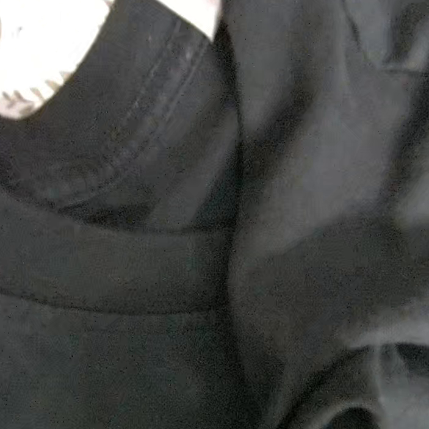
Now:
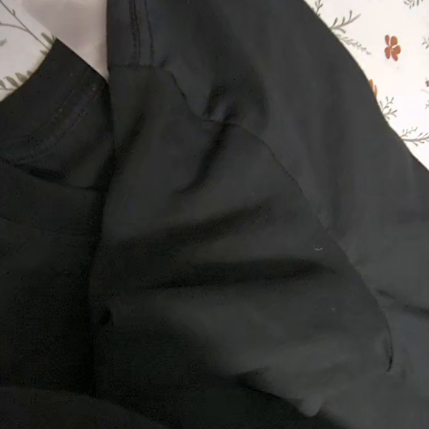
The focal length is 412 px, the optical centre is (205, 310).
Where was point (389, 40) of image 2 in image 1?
out of view
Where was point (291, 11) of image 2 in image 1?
out of view
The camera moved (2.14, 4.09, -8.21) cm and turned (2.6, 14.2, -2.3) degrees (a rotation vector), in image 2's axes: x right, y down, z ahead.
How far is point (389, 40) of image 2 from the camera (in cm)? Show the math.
In image 1: out of view, so can't triangulate
Estimated depth ≈ 28.1 cm
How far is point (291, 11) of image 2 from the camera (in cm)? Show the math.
In image 1: out of view, so can't triangulate
Estimated depth ≈ 21.7 cm
